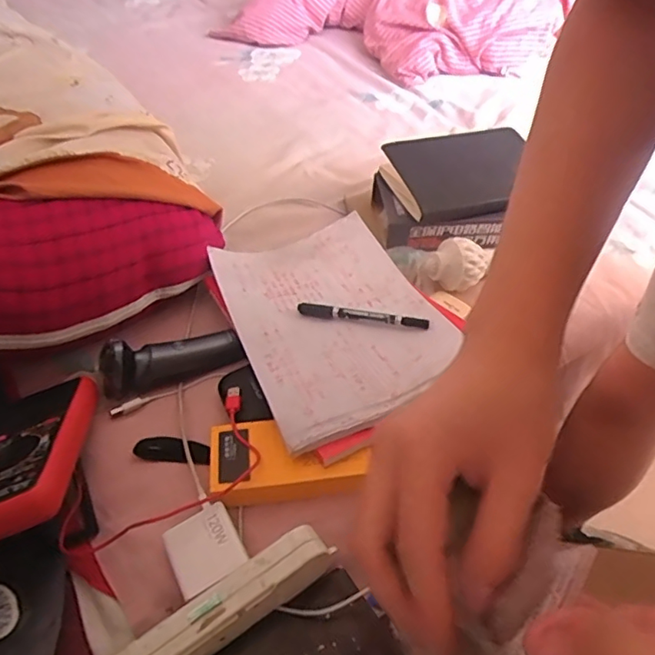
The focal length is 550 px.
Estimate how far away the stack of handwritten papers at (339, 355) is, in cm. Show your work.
Edges: (209, 248), (300, 454)
Physical size ≈ 25.0 cm
Apparent size = sqrt((300 - 209)^2 + (454 - 248)^2) = 225 px
Depth = focal length * physical size / apparent size = 550 * 25.0 / 225 = 61.1 cm
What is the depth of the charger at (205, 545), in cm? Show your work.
Edges: (172, 569), (235, 527)
Physical size ≈ 6.2 cm
Apparent size = sqrt((235 - 172)^2 + (569 - 527)^2) = 76 px
Depth = focal length * physical size / apparent size = 550 * 6.2 / 76 = 44.9 cm
